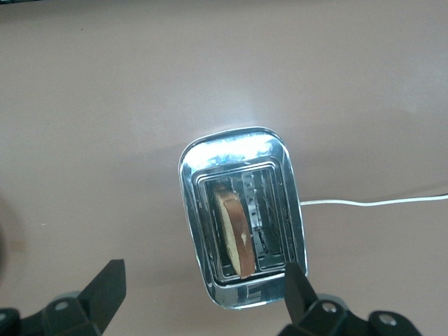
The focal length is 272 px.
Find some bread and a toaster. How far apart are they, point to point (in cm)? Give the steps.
Bread: at (234, 232), depth ≈ 31.6 cm
Toaster: at (287, 203), depth ≈ 36.7 cm
Gap across the image ≈ 7.8 cm
Depth gap = 36.7 - 31.6 = 5.1 cm
Distance = √(gap across the image² + depth gap²) = √(7.8² + 5.1²) = 9.3 cm
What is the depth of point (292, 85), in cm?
52.6
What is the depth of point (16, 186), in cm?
53.7
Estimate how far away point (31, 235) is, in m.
0.550
